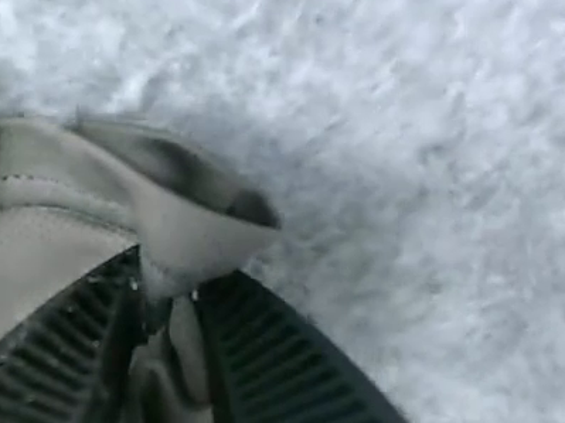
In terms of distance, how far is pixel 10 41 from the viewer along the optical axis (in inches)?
4.28

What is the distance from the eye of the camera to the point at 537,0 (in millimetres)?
112

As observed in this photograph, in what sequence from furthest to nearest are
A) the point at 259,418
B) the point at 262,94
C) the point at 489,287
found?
the point at 489,287 → the point at 262,94 → the point at 259,418

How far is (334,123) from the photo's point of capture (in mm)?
120

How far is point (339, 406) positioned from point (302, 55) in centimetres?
5.9

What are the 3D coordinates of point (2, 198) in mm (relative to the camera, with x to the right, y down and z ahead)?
(-53, -2, 117)

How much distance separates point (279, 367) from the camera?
0.327 feet

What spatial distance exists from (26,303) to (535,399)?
11.6cm

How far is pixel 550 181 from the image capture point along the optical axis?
12.9 cm

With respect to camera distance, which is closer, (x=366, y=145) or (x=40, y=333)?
(x=40, y=333)

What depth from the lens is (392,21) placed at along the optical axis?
4.39 inches

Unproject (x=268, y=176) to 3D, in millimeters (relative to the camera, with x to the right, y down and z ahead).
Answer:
(-3, -7, 125)

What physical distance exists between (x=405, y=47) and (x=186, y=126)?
0.041m

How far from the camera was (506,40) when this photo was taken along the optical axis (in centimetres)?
11.5

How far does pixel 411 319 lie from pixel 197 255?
0.172ft

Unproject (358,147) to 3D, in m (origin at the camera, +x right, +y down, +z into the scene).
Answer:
(0.014, -0.012, 0.123)

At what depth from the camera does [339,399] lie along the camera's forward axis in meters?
0.094

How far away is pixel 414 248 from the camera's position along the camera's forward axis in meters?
0.135

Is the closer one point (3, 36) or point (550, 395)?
point (3, 36)

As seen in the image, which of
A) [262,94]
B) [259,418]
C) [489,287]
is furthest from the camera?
[489,287]

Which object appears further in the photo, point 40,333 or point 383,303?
point 383,303

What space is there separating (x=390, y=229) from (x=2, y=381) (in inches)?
3.06

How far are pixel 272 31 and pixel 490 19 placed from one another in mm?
37
